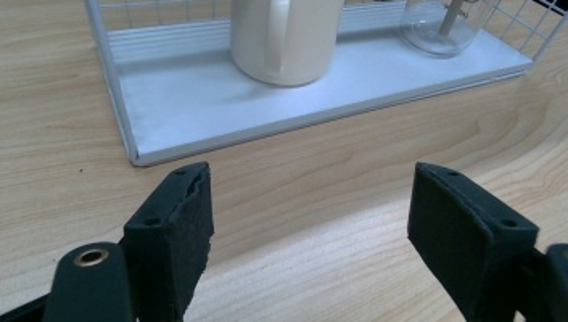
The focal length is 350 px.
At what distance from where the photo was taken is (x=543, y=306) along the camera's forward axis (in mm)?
63

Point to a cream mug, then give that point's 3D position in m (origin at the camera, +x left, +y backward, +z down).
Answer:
(282, 23), at (0.001, -0.209, -0.082)

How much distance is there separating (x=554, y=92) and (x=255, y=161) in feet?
1.062

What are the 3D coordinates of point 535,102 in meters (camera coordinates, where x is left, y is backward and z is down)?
(-0.241, -0.340, -0.056)

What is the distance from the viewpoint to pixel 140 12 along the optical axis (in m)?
0.348

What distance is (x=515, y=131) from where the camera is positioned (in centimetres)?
30.5

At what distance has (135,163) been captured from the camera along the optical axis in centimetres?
21.5

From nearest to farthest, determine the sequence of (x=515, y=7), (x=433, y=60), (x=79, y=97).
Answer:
1. (x=79, y=97)
2. (x=433, y=60)
3. (x=515, y=7)

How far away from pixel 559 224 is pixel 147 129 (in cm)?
28.4

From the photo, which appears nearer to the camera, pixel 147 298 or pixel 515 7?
pixel 147 298

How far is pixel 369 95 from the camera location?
0.281 meters

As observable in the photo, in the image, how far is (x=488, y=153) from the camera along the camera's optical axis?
0.279 meters

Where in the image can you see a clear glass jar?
(448,18)

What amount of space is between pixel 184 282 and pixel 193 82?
0.211 metres

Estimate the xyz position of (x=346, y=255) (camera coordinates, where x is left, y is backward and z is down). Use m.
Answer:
(-0.036, -0.202, 0.055)

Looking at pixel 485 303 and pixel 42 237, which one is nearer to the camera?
pixel 485 303

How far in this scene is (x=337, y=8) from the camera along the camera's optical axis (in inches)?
9.63

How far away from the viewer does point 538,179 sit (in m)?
0.267

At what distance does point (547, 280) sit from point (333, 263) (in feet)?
0.463
